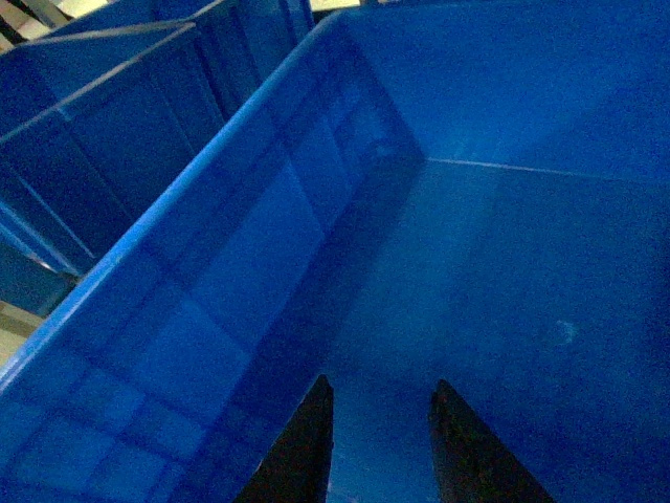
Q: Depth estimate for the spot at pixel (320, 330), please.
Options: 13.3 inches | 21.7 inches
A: 13.3 inches
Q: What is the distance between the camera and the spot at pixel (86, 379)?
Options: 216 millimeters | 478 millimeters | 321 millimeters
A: 216 millimeters
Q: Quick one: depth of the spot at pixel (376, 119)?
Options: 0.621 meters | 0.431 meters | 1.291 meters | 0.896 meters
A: 0.431 meters
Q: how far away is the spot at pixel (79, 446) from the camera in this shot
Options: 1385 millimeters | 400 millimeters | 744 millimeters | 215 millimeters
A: 215 millimeters
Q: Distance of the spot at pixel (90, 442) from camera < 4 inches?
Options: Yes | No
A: No
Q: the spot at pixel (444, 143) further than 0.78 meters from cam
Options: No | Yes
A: No
